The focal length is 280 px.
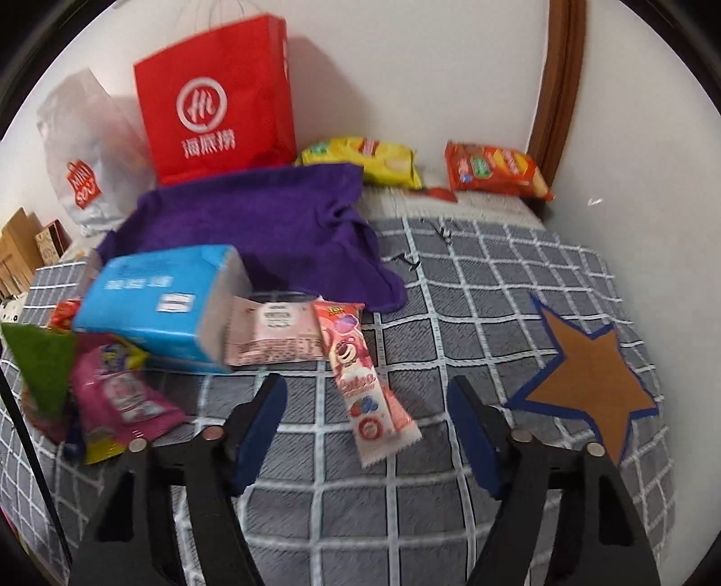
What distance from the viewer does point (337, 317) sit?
0.194 metres

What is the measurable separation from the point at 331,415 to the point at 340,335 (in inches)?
2.09

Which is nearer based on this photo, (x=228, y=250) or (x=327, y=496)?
(x=327, y=496)

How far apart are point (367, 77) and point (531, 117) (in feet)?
1.059

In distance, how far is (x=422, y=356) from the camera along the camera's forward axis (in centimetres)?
19.0

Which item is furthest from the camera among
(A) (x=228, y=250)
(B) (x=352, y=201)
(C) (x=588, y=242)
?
(C) (x=588, y=242)

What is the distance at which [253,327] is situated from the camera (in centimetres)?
18.4

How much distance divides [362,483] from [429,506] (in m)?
0.041

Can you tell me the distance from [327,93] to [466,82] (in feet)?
0.792

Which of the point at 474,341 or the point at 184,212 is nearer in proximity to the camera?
the point at 474,341

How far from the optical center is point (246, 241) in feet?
0.906

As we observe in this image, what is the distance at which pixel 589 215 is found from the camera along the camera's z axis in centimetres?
34.5

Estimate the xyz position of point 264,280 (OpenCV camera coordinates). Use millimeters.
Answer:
(-87, -23, 228)

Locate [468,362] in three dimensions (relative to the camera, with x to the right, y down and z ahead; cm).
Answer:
(7.4, 4.0, 18.9)

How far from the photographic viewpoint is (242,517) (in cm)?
11.4

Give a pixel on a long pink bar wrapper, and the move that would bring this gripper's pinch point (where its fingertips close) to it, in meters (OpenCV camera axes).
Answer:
(360, 378), offset (-0.004, 0.006, 0.032)

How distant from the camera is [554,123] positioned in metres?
0.348

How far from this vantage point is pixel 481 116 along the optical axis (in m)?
0.391
